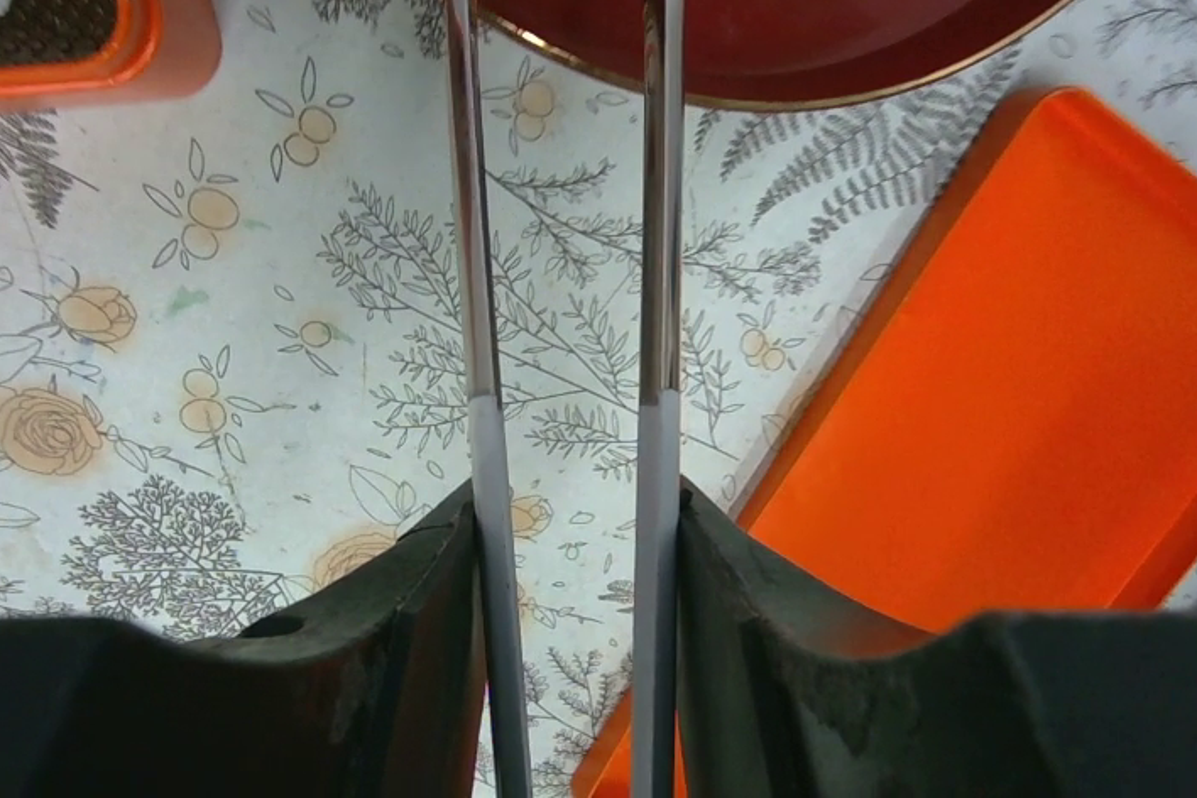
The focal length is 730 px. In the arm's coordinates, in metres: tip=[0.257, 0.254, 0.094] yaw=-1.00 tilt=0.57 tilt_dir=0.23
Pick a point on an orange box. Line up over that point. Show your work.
Orange box: at (1042, 433)
Where the gripper would land: (522, 365)
Offset right in the image ≈ 0.208 m
Offset up in the image ≈ -0.044 m
Image right, in the arm's axes = (cos(yaw), sin(yaw)) = (cos(-1.00), sin(-1.00)) = (0.540, -0.841)
Image up, in the arm's axes = (-sin(yaw), cos(yaw)) = (0.841, 0.540)
Move = offset right × image right + offset up × image up = 0.208 × (0.540, -0.841) + (-0.044) × (0.841, 0.540) = (0.075, -0.199) m
New position = tip + move = (0.257, 0.254) + (0.075, -0.199) = (0.332, 0.055) m
Length of the move = √(0.075² + (-0.199)²) = 0.213 m
Lined up before the move (within 0.02 m)? 0.213 ≥ 0.02, so no
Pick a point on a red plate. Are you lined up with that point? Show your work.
Red plate: at (793, 46)
Where the gripper would land: (522, 365)
Offset right in the image ≈ 0.082 m
Offset up in the image ≈ 0.093 m
Image right, in the arm's axes = (cos(yaw), sin(yaw)) = (cos(-1.00), sin(-1.00)) = (0.540, -0.841)
Image up, in the arm's axes = (-sin(yaw), cos(yaw)) = (0.841, 0.540)
Move = offset right × image right + offset up × image up = 0.082 × (0.540, -0.841) + 0.093 × (0.841, 0.540) = (0.122, -0.019) m
New position = tip + move = (0.257, 0.254) + (0.122, -0.019) = (0.379, 0.235) m
Length of the move = √(0.122² + (-0.019)²) = 0.123 m
Lined up (within 0.02 m)? 0.123 ≥ 0.02, so no
